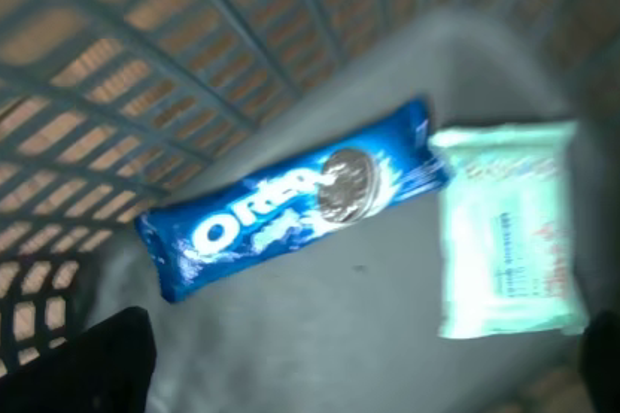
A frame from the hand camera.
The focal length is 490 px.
Seen from the wrist camera, the blue Oreo pack seen at [218, 233] is offset from the fingertips by ninety-four millimetres to the left.
The pale green packet seen at [513, 292] lies to the gripper's right.
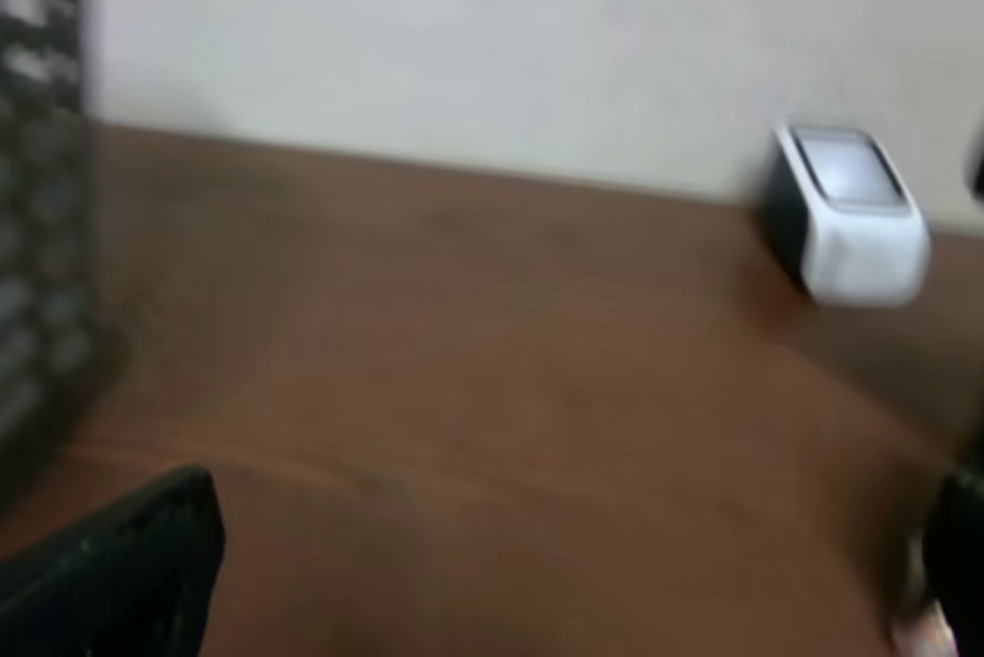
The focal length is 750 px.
Seen from the wrist camera, the small white box seen at [845, 230] is offset from the fingertips by one hundred eighty-four millimetres to the right.
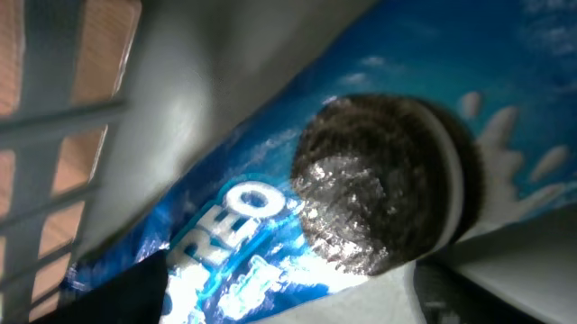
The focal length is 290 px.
Seen from the wrist camera, the blue Oreo pack seen at [406, 152] is offset from the fingertips by twenty-three millimetres to the right.
